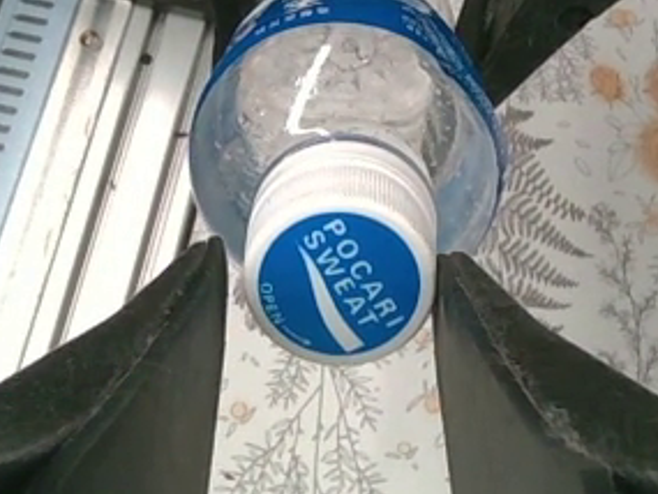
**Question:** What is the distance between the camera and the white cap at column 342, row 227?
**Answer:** approx. 13 cm

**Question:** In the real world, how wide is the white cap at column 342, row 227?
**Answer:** approx. 3 cm

